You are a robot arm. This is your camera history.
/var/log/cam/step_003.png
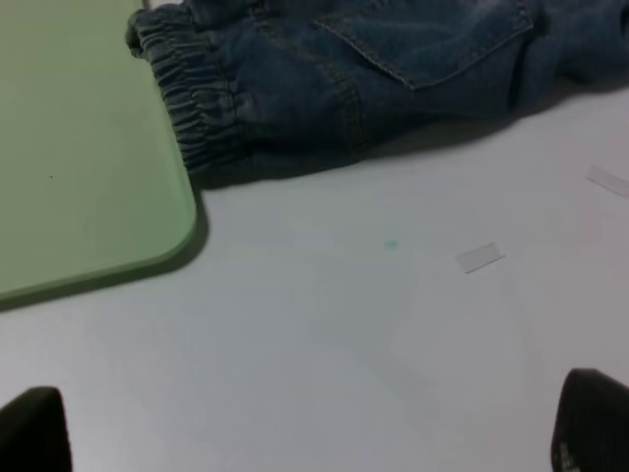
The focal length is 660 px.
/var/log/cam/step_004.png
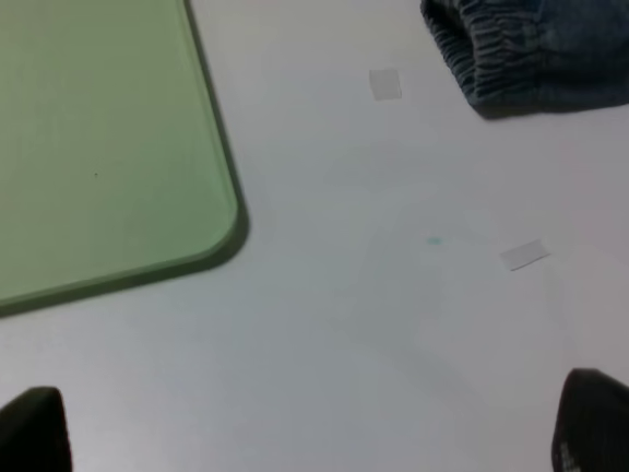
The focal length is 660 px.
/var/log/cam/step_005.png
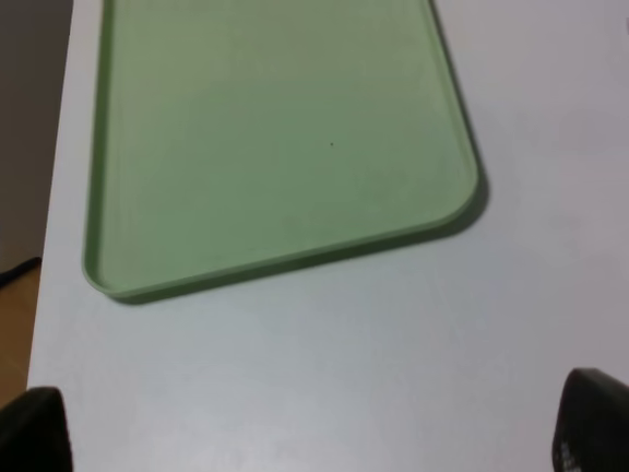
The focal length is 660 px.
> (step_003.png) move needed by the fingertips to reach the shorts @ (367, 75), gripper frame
Right by 1.7 inches / up by 1.1 inches / forward by 10.5 inches
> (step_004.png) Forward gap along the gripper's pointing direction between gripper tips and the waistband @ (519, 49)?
About 9.7 inches
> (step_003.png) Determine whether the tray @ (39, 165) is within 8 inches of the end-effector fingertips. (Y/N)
N
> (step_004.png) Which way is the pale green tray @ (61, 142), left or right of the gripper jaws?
Left
